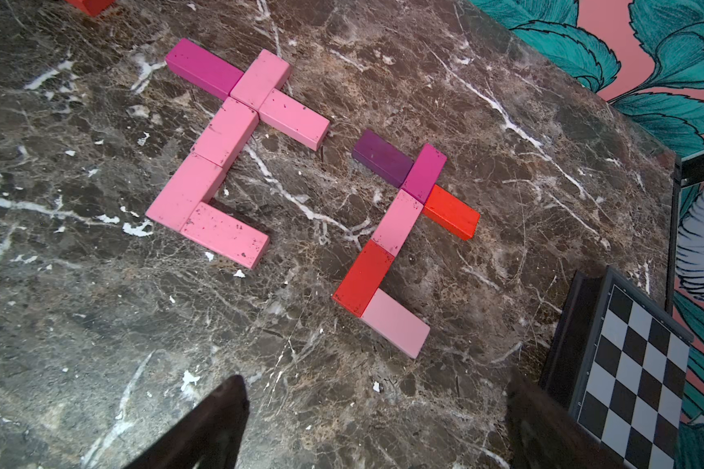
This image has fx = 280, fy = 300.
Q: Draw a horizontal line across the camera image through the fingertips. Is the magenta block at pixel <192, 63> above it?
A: Yes.
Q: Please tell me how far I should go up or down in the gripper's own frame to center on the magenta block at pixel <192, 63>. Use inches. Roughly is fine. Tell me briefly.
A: I'd say 4 inches up.
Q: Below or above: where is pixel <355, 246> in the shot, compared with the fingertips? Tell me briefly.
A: In the shot, pixel <355, 246> is above the fingertips.
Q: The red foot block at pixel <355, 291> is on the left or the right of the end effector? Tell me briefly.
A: From what I can see, left.
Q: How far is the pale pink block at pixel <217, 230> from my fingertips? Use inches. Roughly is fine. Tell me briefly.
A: I'd put it at 7 inches.
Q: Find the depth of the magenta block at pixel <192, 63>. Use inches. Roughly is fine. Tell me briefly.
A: Somewhere near 10 inches.
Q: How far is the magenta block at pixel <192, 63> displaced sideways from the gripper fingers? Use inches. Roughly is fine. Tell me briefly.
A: Probably 7 inches to the left.
